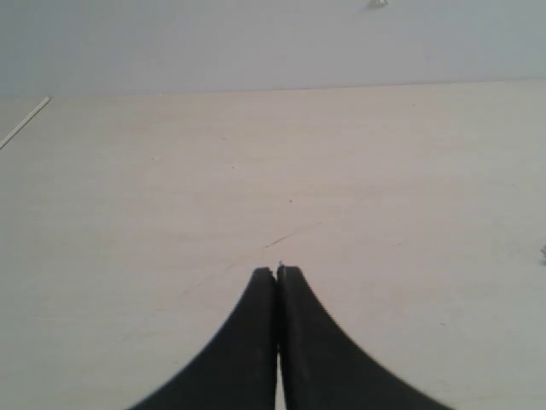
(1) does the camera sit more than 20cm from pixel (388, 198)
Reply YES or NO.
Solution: YES
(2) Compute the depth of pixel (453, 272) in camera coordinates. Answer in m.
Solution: 0.349m
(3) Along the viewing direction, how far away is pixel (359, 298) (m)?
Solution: 0.328m
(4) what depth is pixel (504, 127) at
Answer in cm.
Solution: 54.0cm
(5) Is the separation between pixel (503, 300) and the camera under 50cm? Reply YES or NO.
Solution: YES
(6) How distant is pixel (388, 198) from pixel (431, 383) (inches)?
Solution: 7.7in
